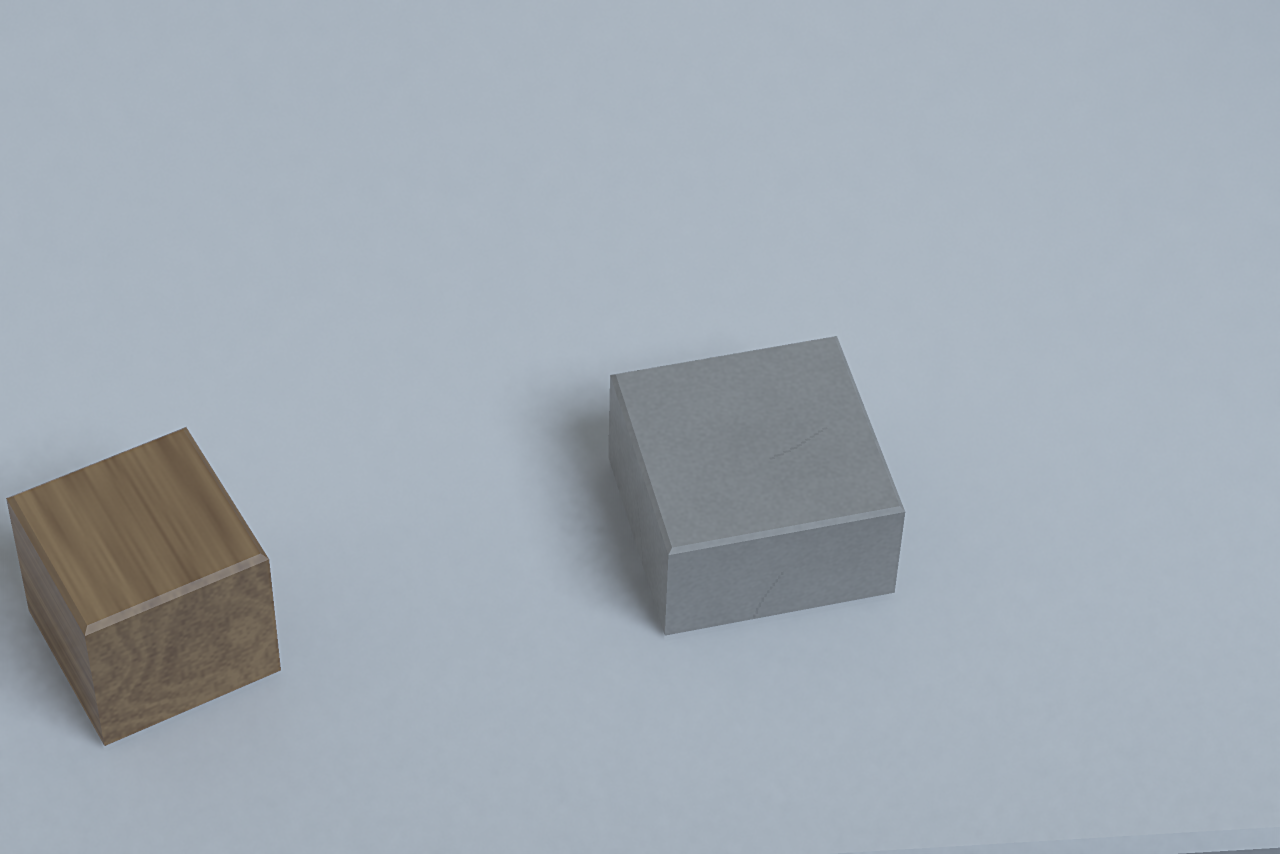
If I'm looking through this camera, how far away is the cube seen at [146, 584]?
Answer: 42.2 centimetres
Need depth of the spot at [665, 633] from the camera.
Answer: 45.0 centimetres
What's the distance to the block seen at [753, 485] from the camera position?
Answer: 44.4 centimetres
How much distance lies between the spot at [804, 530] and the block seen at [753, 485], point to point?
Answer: 1.0 centimetres
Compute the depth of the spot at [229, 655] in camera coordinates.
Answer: 43.6 centimetres
